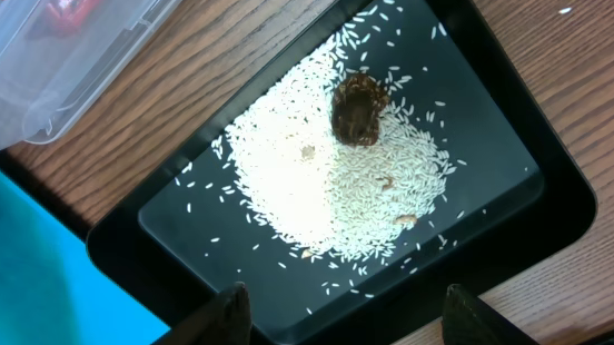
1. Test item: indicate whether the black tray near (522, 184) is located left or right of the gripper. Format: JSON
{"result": "right"}
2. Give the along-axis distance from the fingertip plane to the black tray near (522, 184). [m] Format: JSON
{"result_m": 0.142}
